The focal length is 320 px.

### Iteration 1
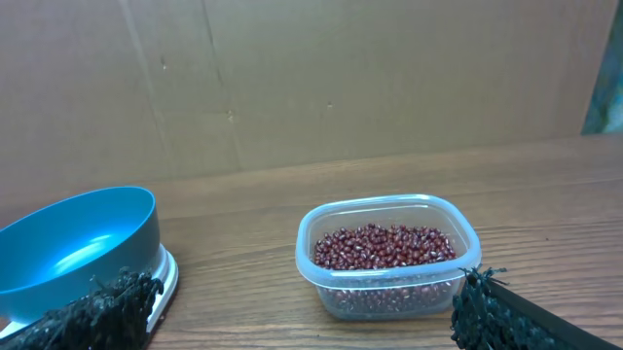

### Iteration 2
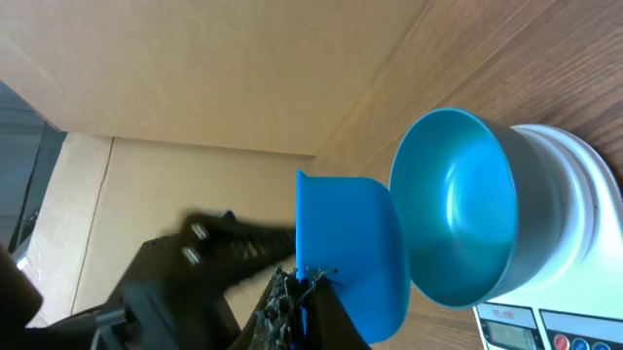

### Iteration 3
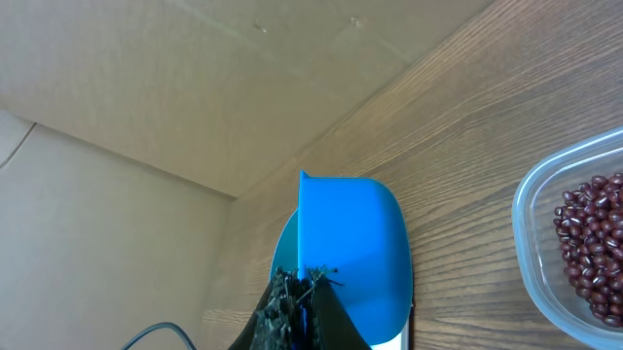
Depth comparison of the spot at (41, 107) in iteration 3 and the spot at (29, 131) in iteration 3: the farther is the spot at (29, 131) in iteration 3.

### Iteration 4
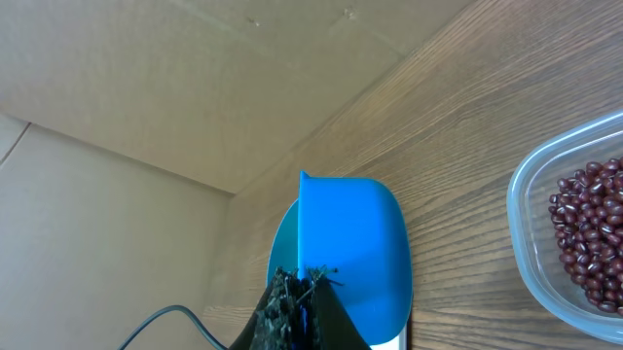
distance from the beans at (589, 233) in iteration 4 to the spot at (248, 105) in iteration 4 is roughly 57.8 cm
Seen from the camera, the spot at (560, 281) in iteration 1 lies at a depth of 29.9 cm.
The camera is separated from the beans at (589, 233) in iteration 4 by 18.9 cm.
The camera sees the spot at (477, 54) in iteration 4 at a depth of 37.2 cm.
